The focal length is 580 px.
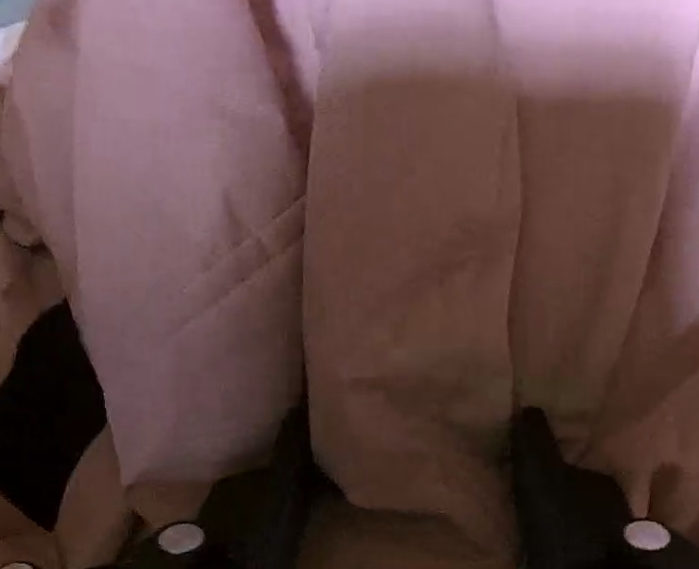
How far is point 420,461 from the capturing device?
95 millimetres

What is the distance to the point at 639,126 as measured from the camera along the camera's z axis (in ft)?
0.338

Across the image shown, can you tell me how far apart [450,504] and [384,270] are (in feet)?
0.137

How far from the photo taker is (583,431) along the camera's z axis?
0.106 meters

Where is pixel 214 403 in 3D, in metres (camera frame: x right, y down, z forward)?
(-0.026, 0.023, 0.109)

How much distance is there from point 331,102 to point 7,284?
0.519ft

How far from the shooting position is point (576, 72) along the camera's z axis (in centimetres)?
10.6

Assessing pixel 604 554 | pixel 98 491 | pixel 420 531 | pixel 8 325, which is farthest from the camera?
pixel 8 325

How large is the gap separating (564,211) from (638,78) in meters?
0.033

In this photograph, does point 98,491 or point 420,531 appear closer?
point 420,531

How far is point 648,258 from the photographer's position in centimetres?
10.4

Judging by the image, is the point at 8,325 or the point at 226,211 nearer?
the point at 226,211

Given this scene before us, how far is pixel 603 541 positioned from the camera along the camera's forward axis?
7.0 cm

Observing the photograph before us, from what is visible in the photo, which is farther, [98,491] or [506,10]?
[98,491]

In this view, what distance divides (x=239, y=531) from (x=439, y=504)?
0.035 m

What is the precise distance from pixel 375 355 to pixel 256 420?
0.095 ft

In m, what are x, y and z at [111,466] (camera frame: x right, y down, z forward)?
(-0.066, 0.049, 0.145)

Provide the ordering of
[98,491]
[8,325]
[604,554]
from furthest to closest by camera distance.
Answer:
[8,325] > [98,491] > [604,554]

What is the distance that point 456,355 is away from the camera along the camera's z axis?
9.9 centimetres

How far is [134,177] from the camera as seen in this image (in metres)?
0.113

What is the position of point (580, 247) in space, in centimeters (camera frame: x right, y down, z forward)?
(4.4, -0.7, 10.5)

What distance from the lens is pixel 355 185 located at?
0.334 ft
